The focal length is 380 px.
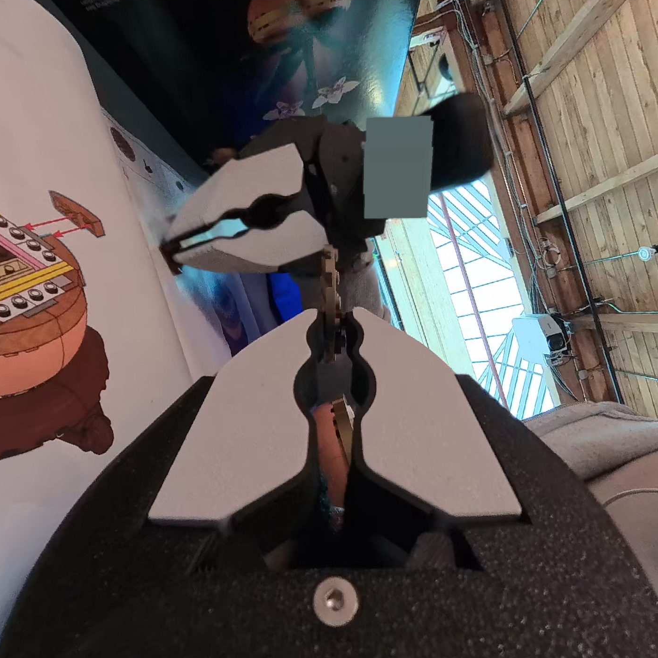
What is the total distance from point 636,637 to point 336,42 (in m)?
0.311

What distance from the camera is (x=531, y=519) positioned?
6.2 cm

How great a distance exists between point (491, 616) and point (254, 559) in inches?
1.33

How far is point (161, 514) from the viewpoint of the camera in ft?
0.213

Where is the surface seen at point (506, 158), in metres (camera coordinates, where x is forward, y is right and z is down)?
(4.228, 1.993, -1.886)

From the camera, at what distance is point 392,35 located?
0.265 metres

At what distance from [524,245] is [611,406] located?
454.6cm

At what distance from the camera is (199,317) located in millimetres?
219

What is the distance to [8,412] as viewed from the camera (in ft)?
0.271

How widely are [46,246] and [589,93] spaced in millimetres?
4594

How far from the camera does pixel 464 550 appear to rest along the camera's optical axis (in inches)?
2.31

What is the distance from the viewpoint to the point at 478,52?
4.211 meters

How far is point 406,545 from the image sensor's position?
0.069m

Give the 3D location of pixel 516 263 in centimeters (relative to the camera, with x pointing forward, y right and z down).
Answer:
(439.7, 220.6, -75.1)

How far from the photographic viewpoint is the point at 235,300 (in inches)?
12.35

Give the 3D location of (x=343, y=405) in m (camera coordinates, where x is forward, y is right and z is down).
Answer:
(0.217, 0.009, 0.045)
